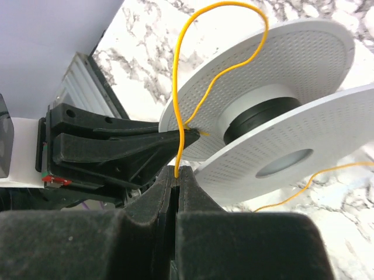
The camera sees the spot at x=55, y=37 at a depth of 50.8 cm.
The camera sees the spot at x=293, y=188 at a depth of 30.9 cm.
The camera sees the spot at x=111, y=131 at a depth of 19.6 cm.
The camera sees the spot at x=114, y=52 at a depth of 49.6 cm.
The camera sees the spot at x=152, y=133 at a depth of 21.1 cm.
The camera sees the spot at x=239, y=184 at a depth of 18.8 cm.
